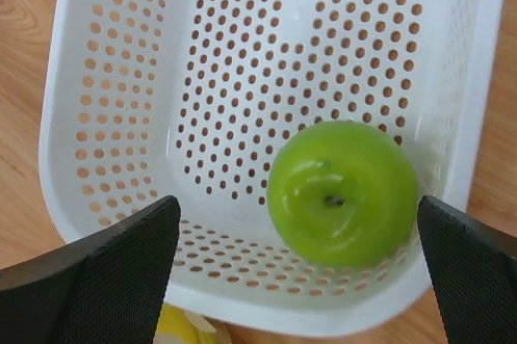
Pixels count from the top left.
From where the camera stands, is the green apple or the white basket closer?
green apple

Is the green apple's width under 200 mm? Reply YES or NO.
YES

